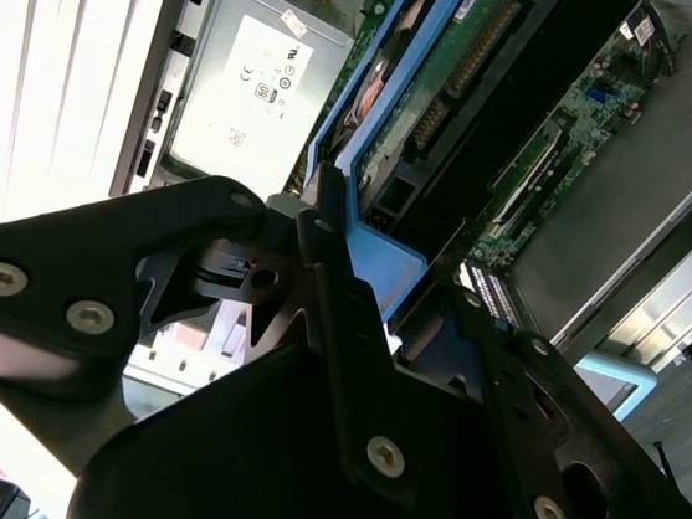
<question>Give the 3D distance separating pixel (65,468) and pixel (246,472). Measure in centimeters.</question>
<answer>2.2 centimeters</answer>
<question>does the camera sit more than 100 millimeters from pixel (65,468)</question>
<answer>no</answer>
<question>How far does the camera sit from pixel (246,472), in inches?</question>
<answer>2.4 inches</answer>
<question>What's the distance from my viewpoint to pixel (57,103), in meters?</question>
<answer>0.451 meters</answer>
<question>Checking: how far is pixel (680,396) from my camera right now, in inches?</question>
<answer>71.5 inches</answer>
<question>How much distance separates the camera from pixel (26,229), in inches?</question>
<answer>2.9 inches</answer>
